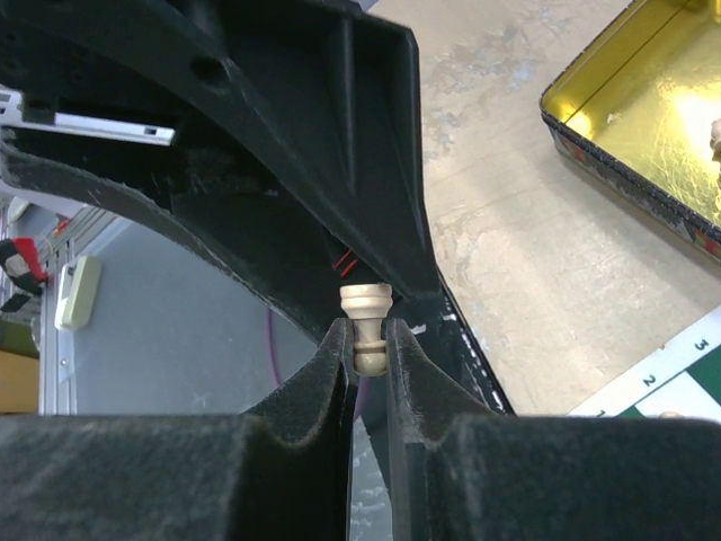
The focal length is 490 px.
<question>What distance separates the point at (497, 116) from the camera? Reply in plain English.</question>
<answer>That's 433 millimetres.</answer>
<question>Can you tell how far the point at (495, 250) is from the camera? Reply in plain English.</question>
<answer>The depth is 392 millimetres.</answer>
<question>How far is the point at (361, 106) from where the picture was taken? Reply in plain English.</question>
<answer>Looks like 146 millimetres.</answer>
<question>What's the camera depth reading for the point at (395, 327)? Reply in plain English.</question>
<answer>The point at (395, 327) sits about 132 millimetres away.</answer>
<question>The point at (432, 256) or the point at (259, 249): which one is farther away from the camera? Reply in plain English.</question>
<answer>The point at (259, 249).</answer>
